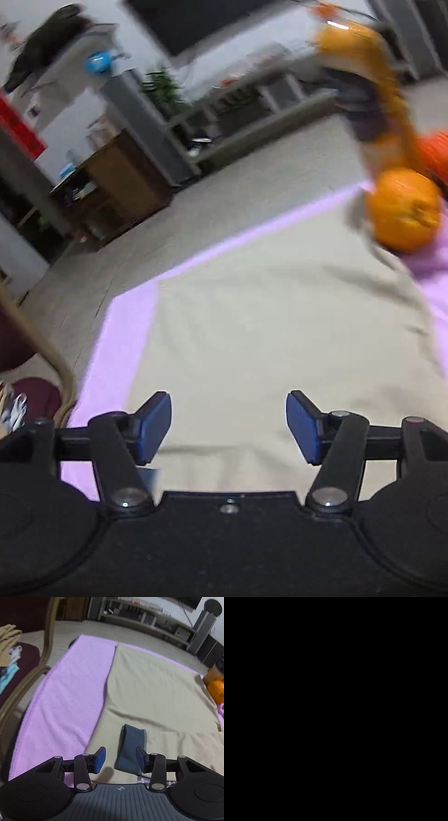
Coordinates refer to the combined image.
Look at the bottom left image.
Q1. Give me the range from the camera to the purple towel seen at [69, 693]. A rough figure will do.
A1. ~277 millimetres.

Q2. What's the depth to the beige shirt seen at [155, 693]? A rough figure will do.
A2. ~335 millimetres.

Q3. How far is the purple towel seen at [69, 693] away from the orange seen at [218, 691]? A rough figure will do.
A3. ~496 millimetres.

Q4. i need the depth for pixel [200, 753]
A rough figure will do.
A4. ~240 millimetres.

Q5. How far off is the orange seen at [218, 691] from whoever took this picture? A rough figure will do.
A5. ~353 millimetres.

